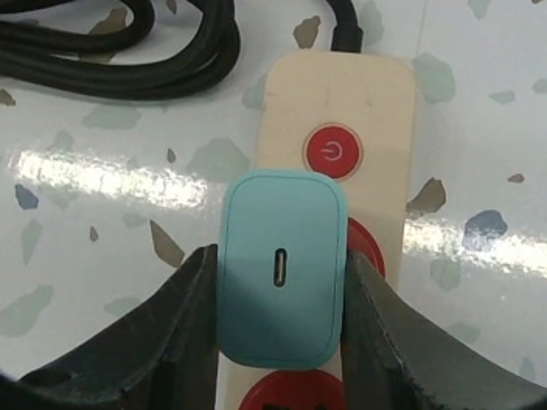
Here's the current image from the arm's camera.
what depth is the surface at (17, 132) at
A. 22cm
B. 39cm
A

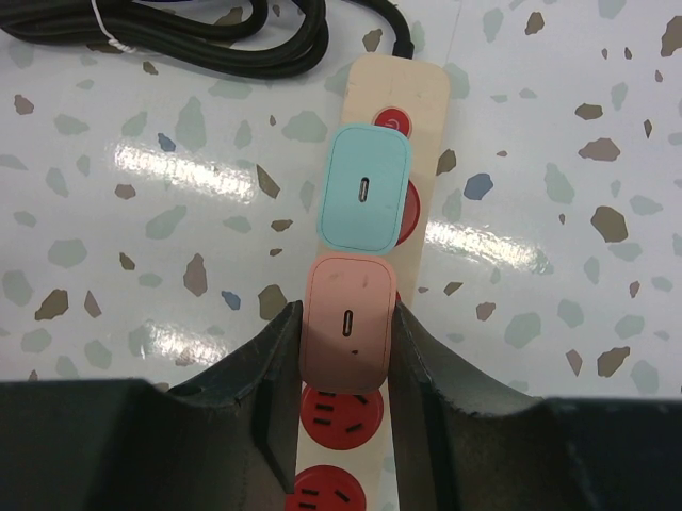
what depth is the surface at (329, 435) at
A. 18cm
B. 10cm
A

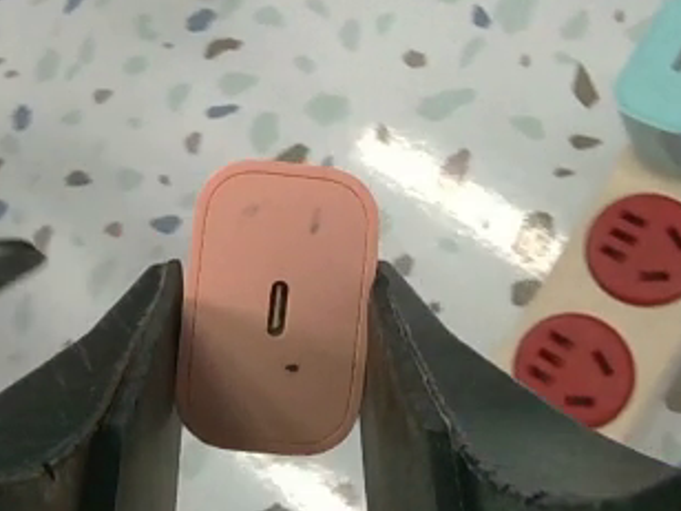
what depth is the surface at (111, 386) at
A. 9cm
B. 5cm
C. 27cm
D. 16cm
A

